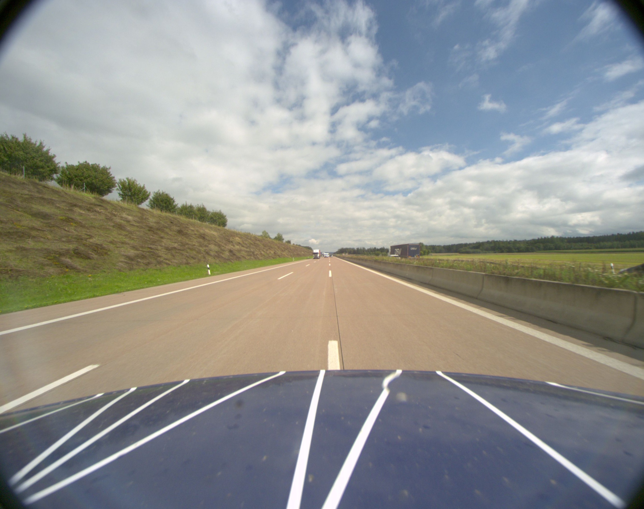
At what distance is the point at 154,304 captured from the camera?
8561mm

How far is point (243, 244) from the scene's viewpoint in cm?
5199

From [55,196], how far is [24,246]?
1189 cm

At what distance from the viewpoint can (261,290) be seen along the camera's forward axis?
438 inches

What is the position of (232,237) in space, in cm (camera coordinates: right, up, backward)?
(-2146, 462, -5341)

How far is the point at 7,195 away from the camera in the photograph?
54.9 ft

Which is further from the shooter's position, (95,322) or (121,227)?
(121,227)

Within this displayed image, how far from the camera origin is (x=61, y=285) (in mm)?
12164

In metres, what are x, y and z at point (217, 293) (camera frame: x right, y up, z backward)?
(-5.01, -1.73, -10.67)

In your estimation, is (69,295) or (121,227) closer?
(69,295)

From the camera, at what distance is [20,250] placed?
12.7 meters

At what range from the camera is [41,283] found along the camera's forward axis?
11.6 m

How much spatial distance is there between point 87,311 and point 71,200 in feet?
76.1

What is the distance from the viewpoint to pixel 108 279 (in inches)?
585

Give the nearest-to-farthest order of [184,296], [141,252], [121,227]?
[184,296]
[141,252]
[121,227]

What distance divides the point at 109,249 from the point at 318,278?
17.2 m

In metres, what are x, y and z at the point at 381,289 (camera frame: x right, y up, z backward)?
(2.65, -1.48, -10.39)

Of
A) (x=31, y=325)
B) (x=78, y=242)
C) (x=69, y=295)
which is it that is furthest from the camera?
(x=78, y=242)

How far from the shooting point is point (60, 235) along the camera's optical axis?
1602 centimetres

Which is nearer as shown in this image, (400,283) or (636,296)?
(636,296)

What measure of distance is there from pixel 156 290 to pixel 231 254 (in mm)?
27023

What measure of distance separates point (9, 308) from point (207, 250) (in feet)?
80.1

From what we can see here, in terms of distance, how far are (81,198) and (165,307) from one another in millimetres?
27083
